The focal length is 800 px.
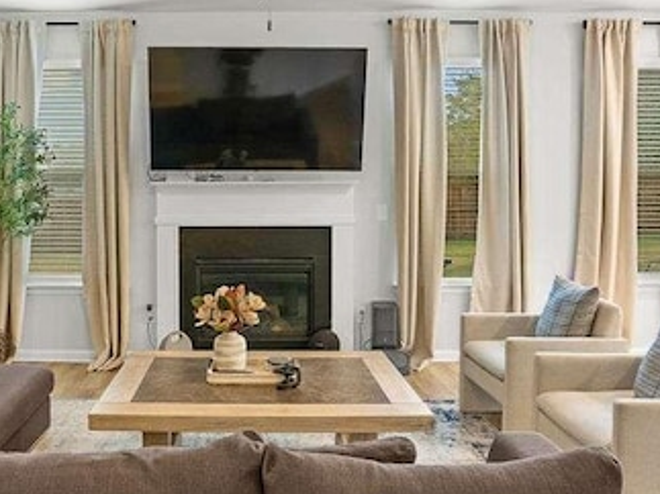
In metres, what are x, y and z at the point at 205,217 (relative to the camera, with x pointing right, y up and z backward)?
(-0.94, 0.22, -5.99)

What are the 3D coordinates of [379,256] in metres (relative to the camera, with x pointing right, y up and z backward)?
(0.37, -0.06, -6.34)

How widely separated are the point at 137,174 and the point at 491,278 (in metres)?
2.84

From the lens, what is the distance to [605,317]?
453 centimetres

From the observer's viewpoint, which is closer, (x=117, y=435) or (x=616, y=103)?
(x=117, y=435)

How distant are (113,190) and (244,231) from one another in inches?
40.6

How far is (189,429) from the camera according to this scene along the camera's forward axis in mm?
3244

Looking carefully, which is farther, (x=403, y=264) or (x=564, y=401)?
(x=403, y=264)

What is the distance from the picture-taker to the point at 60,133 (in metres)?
6.07

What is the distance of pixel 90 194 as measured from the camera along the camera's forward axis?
595cm

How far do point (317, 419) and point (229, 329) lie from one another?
2.41 feet

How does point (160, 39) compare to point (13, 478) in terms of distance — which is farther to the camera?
point (160, 39)

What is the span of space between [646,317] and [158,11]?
14.9 ft

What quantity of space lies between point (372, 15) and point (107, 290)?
294cm

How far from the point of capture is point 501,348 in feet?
15.7

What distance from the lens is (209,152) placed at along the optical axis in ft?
19.4

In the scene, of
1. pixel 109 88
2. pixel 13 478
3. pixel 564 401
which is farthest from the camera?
pixel 109 88

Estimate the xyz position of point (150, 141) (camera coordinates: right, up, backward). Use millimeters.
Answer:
(-1365, 796, -5944)

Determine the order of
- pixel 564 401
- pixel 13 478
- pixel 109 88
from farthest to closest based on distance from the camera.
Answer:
pixel 109 88
pixel 564 401
pixel 13 478

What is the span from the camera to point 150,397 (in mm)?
3485

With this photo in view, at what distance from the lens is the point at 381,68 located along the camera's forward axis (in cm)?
619

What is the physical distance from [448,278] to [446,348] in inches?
21.2

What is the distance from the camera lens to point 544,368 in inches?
155
